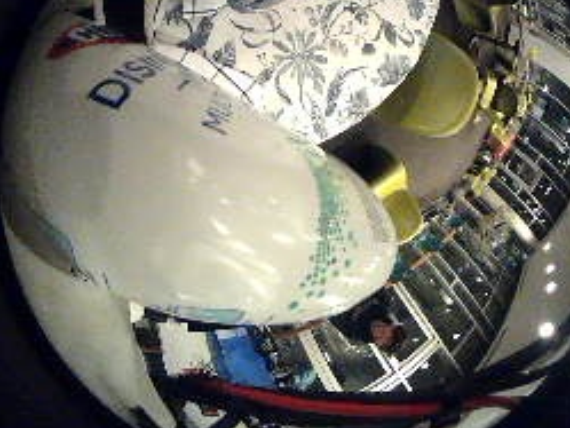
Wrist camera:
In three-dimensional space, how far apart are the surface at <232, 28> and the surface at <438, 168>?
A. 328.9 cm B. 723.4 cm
A
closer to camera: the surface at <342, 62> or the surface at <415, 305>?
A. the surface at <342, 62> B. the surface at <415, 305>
A
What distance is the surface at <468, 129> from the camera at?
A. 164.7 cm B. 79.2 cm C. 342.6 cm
A
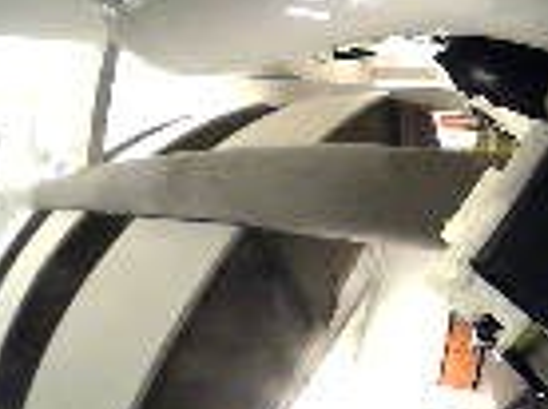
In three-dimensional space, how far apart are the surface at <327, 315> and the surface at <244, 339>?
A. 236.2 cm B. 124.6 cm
B
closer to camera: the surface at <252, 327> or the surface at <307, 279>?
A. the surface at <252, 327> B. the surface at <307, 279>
A
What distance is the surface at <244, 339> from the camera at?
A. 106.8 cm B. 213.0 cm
B
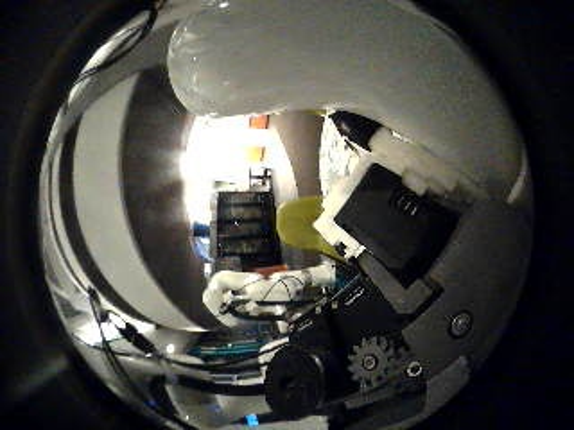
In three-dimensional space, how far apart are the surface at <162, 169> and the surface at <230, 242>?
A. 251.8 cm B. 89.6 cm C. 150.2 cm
A
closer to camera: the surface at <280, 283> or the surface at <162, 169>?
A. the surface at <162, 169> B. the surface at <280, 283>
B
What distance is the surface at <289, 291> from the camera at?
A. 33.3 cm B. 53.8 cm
B
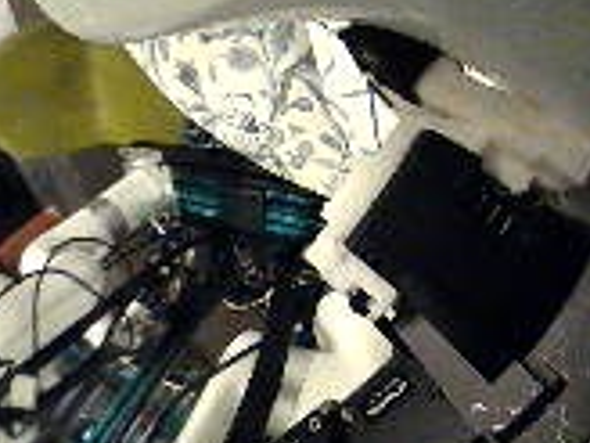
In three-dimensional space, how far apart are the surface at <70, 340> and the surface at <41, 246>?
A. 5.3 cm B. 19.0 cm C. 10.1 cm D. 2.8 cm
B
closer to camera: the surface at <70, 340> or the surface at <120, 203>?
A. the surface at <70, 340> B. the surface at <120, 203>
A
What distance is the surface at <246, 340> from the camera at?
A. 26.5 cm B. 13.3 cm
A
